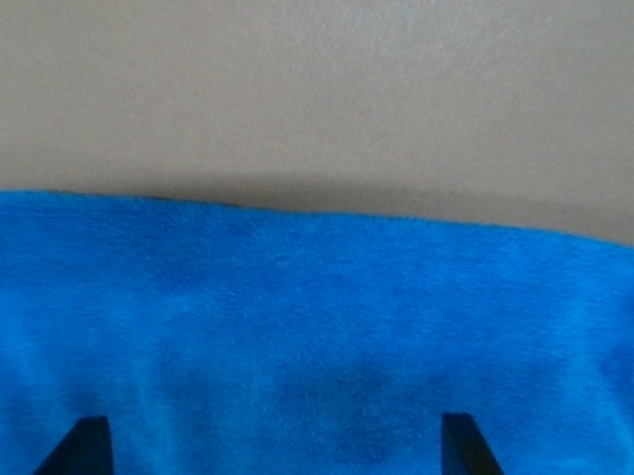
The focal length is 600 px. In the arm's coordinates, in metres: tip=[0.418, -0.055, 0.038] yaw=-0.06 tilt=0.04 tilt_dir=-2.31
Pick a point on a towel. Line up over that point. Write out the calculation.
Towel: pixel (272, 358)
Spot straight below the gripper: (285, 377)
Error right in the picture ≈ -0.003 m
Error up in the picture ≈ 0.007 m
Picture right, in the arm's axes = (cos(yaw), sin(yaw)) = (cos(-0.06), sin(-0.06)) = (0.998, -0.060)
Picture up, in the arm's axes = (-sin(yaw), cos(yaw)) = (0.060, 0.998)
Move = error right × picture right + error up × picture up = -0.003 × (0.998, -0.060) + 0.007 × (0.060, 0.998) = (-0.003, 0.007) m
Target = tip + move = (0.418, -0.055) + (-0.003, 0.007) = (0.415, -0.048) m
Distance to move = √((-0.003)² + 0.007²) = 0.008 m
Lined up before the move (within 0.02 m)? 0.008 < 0.02, so yes
